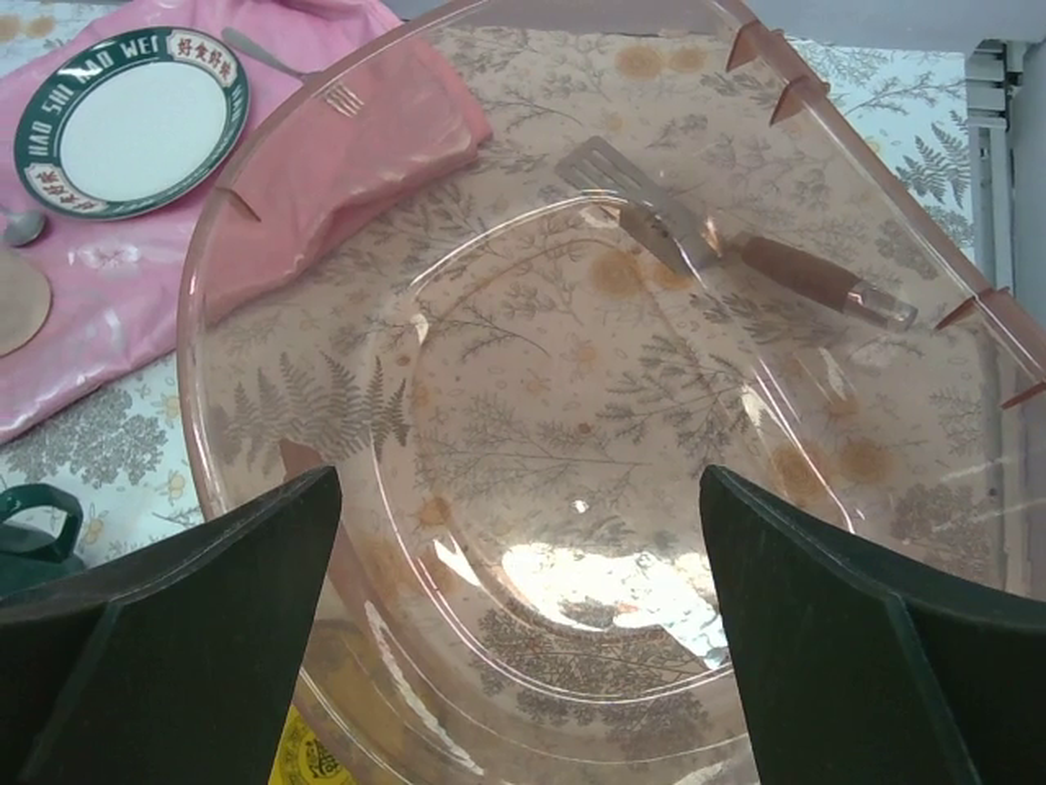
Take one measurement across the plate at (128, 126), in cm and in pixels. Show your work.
Actual size ≈ 19.8 cm
Opposite edges: (21, 179), (242, 68)
Apparent size = √((242 - 21)² + (179 - 68)²) = 247 px
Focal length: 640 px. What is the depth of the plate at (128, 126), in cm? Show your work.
Depth = focal length × actual size / apparent size = 640 × 19.8 / 247 = 51.3 cm
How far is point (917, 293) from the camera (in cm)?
30.0
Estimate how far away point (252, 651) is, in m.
0.102
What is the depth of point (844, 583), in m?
0.081
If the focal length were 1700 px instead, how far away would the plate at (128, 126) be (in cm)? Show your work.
Depth = focal length × actual size / apparent size = 1700 × 19.8 / 247 = 136.3 cm
